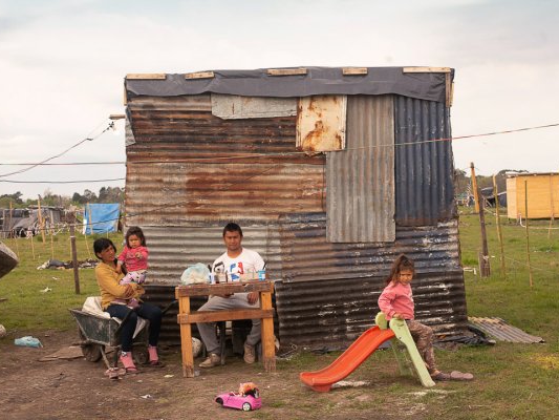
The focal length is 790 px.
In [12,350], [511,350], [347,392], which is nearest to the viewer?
[347,392]

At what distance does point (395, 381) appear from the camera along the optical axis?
736cm

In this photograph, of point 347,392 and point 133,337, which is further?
point 133,337

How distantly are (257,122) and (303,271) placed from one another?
72.5 inches

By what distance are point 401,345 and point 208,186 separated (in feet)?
9.63

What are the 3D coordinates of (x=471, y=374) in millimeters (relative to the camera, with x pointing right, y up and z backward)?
(1773, -1517, -7316)

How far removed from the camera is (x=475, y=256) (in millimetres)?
19606

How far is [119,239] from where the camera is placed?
2971 centimetres

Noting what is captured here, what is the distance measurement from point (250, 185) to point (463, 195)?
42.3 m

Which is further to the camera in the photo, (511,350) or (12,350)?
(12,350)

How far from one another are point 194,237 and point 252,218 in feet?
2.36

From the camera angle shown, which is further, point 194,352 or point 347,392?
point 194,352

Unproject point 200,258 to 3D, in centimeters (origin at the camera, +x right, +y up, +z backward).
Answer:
(-93, -58, -940)

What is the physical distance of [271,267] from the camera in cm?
932

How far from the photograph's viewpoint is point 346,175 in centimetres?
945

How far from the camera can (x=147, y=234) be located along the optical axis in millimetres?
9468

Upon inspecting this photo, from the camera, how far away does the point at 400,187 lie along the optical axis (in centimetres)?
947

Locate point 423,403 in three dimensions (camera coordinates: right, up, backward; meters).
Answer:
(1.16, -1.57, -6.42)

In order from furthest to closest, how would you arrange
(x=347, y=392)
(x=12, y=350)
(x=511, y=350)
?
(x=12, y=350) → (x=511, y=350) → (x=347, y=392)

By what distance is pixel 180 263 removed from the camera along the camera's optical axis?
9408 mm

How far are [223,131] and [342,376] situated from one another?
3563 millimetres

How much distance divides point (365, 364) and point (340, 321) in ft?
3.77

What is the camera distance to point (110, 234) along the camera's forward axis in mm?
32129
